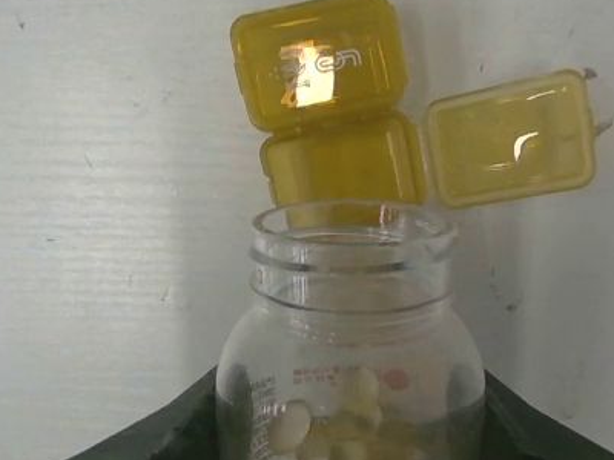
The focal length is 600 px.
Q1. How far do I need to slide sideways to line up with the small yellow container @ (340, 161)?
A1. left by 3 mm

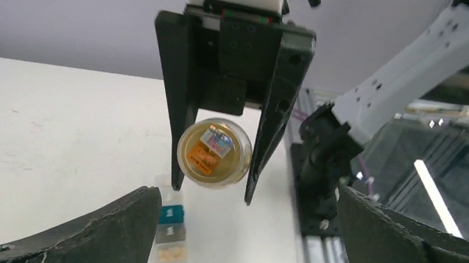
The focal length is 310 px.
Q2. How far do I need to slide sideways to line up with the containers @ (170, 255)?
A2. left by 102 mm

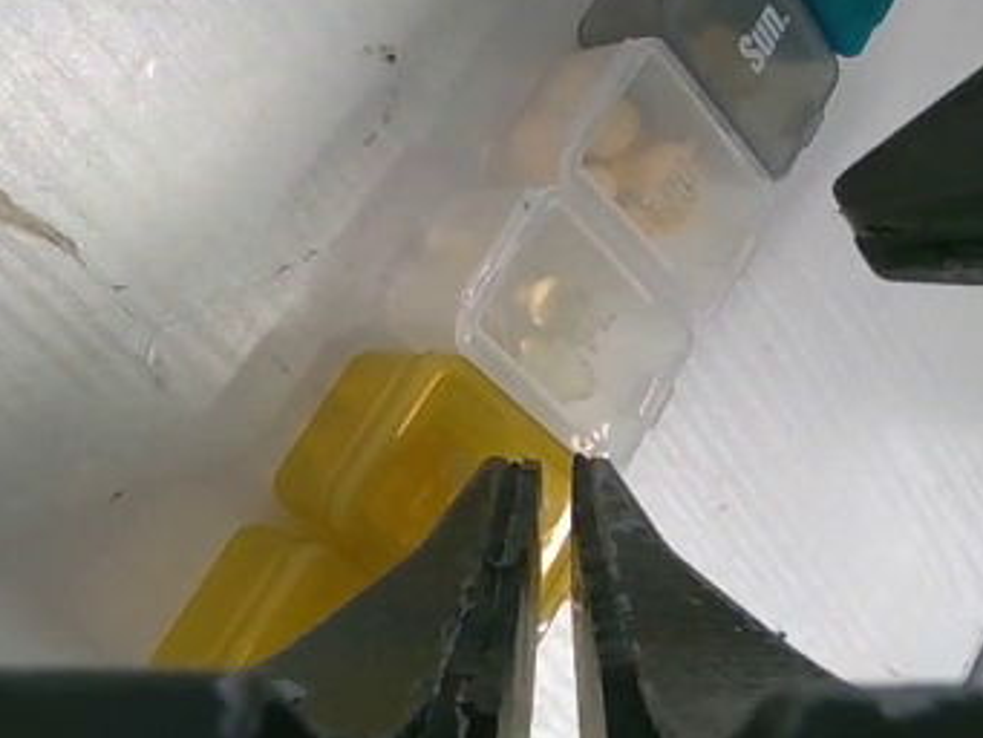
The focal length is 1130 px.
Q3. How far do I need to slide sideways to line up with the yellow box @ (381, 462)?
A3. left by 21 mm

